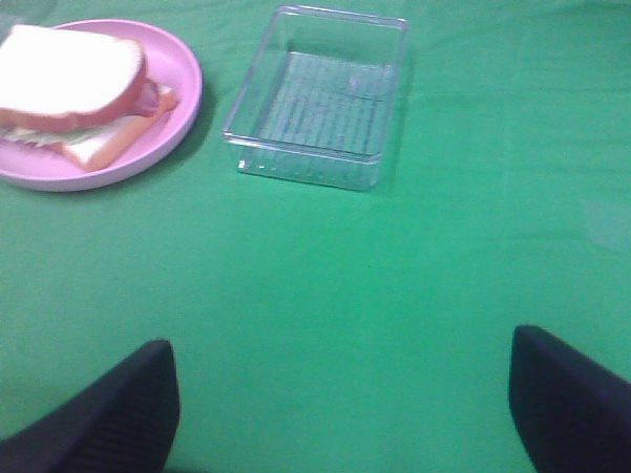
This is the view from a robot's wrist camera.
Tell me whether the plate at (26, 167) is left or right of the end effector. left
From the camera, how far is the plate? 43.8 centimeters
